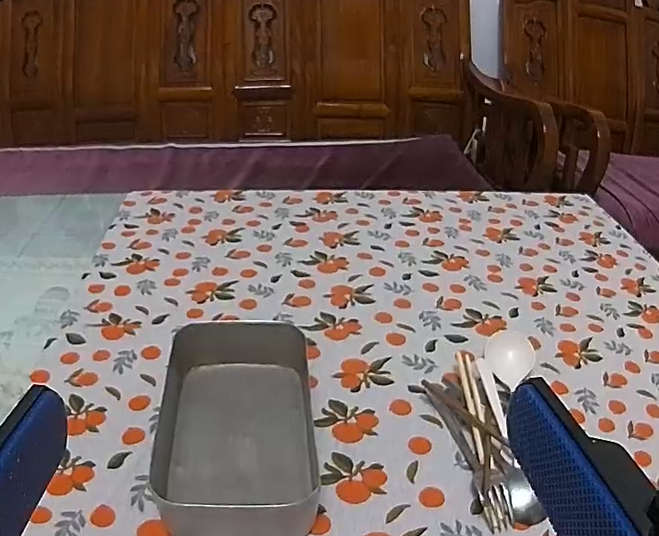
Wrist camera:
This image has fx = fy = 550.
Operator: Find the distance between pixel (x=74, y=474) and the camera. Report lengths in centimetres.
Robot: approx. 40.4 centimetres
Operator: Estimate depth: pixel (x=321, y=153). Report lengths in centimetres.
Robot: approx. 138.9 centimetres
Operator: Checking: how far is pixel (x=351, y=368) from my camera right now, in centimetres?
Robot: approx. 54.7 centimetres
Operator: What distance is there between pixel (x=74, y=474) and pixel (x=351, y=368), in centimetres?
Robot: approx. 28.5 centimetres
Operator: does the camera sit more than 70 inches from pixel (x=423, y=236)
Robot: no
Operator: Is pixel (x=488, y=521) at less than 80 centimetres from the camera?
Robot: yes
